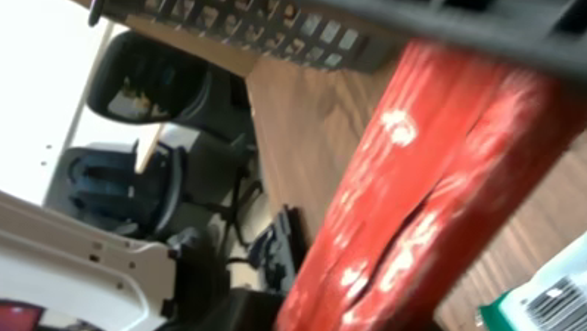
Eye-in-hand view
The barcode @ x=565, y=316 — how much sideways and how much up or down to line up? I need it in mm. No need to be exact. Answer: right by 129 millimeters; down by 120 millimeters
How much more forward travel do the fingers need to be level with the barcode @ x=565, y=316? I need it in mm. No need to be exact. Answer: 118 millimeters
